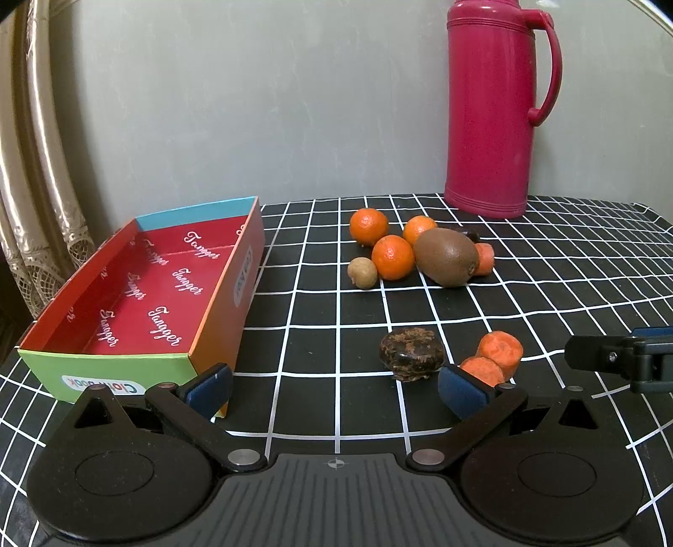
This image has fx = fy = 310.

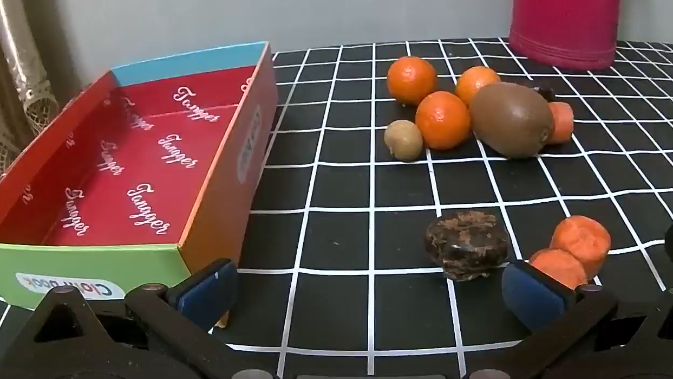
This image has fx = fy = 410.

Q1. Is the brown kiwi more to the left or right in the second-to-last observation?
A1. Right.

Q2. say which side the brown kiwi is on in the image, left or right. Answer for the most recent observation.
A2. Right.

